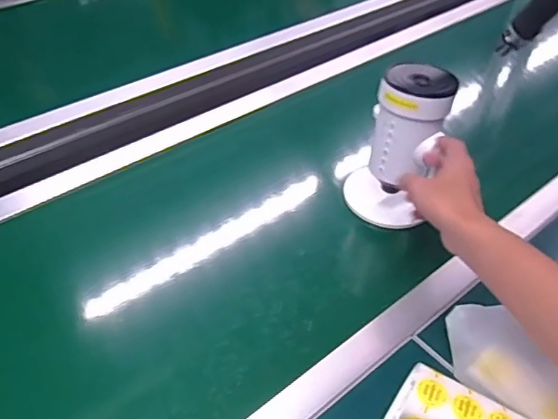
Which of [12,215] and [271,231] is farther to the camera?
[12,215]

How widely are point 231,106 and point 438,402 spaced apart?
60.72 inches

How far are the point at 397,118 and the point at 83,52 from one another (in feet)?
4.023

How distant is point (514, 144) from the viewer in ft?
6.397

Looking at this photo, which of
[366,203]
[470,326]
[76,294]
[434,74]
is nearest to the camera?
[470,326]

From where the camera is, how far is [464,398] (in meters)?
0.442

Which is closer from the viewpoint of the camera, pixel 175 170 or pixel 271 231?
pixel 271 231

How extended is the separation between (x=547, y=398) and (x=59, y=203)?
123.6 cm

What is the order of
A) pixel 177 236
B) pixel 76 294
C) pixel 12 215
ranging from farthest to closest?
1. pixel 177 236
2. pixel 76 294
3. pixel 12 215

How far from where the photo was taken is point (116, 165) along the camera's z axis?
1437mm

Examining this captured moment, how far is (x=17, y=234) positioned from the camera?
4.249ft

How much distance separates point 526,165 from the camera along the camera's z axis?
1.972 metres

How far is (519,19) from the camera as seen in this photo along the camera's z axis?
0.583 metres

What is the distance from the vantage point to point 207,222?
5.270ft

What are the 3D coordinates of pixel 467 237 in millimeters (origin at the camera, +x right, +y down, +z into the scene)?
(174, 28, 478)

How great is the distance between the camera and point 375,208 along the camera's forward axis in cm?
70.5

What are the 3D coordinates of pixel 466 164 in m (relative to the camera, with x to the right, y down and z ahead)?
(0.193, -0.044, 0.540)

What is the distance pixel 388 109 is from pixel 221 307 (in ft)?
1.001

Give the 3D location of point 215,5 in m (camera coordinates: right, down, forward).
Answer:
(-0.198, -0.607, 1.626)

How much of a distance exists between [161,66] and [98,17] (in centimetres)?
22.0

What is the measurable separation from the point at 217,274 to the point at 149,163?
0.972 m

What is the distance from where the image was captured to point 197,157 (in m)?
1.607

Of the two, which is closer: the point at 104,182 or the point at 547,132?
the point at 104,182
